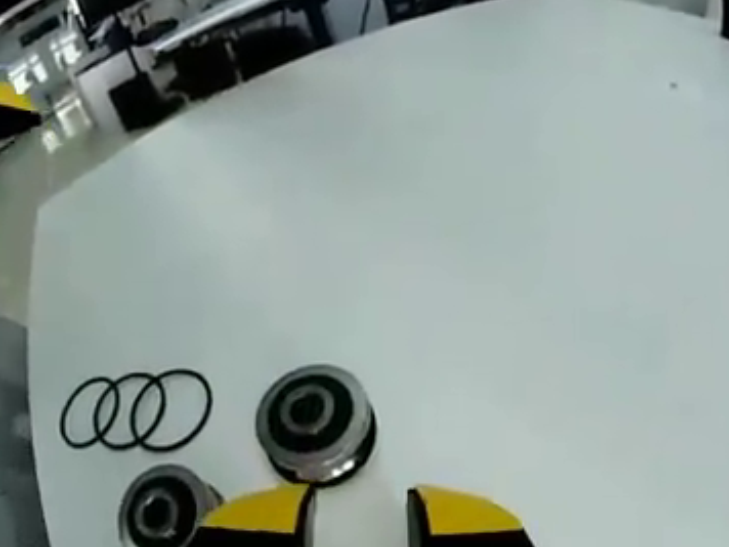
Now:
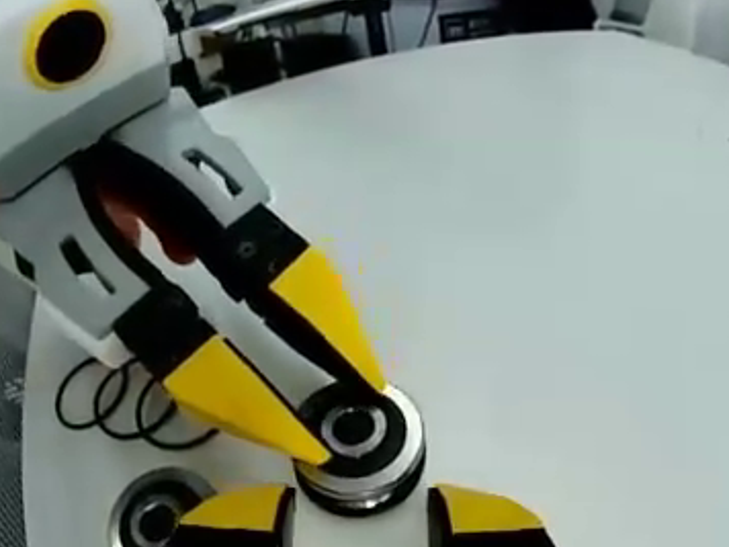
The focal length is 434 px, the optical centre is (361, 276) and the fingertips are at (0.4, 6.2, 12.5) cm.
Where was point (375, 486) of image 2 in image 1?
[330, 460]
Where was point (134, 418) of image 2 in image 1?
[129, 429]
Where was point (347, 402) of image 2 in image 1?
[301, 386]
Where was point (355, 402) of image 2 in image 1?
[308, 385]
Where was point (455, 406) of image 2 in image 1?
[406, 387]
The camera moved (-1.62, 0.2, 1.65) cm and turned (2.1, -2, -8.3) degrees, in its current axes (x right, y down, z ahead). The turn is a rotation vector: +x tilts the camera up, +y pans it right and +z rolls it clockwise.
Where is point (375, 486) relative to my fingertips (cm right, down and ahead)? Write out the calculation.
Same point in image 1: (330, 460)
Lens distortion: too large to triangulate
Depth by eye ≈ 11.1 cm
Right of the camera ≈ 0.4 cm
Down from the camera ≈ 5.9 cm
From the fingertips = (right, down, depth) - fingertips = (0.4, 5.9, 11.1) - (0.4, 6.2, 12.5) = (0.0, -0.3, -1.4) cm
Between the fingers? yes
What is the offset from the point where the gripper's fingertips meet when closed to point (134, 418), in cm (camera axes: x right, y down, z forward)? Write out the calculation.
Same point in image 1: (129, 429)
Lens distortion: too large to triangulate
Depth by eye ≈ 15.8 cm
Right of the camera ≈ -9.6 cm
Down from the camera ≈ 6.0 cm
From the fingertips = (right, down, depth) - fingertips = (-9.6, 6.0, 15.8) - (0.4, 6.2, 12.5) = (-10.0, -0.2, 3.3) cm
Between the fingers? no
